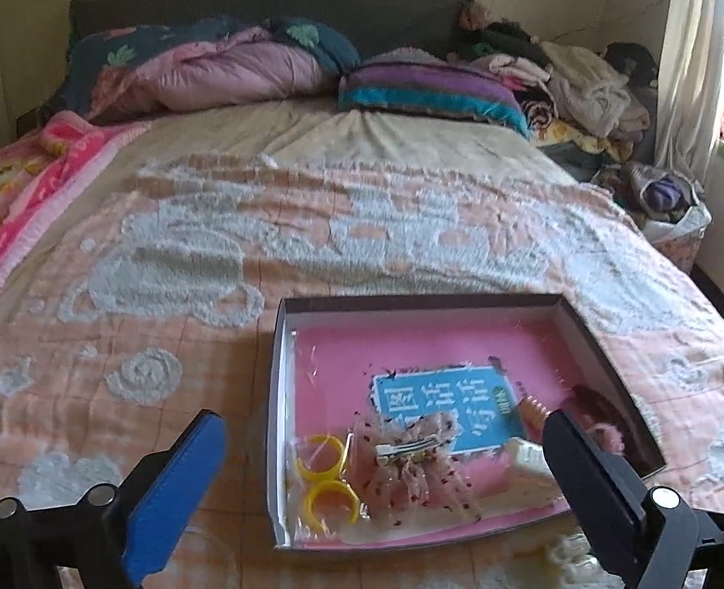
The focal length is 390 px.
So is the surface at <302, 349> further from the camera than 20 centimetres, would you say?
Yes
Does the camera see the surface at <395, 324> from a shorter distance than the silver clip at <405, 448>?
No
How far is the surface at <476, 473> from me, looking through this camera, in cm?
The camera is 26.6 centimetres from the surface at <476, 473>.
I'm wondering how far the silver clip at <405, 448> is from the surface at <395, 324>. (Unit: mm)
Approximately 152 millimetres.
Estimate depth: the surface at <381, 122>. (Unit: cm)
I'd say 101.2 centimetres.
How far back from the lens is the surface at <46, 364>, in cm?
Estimated at 30.3 centimetres.
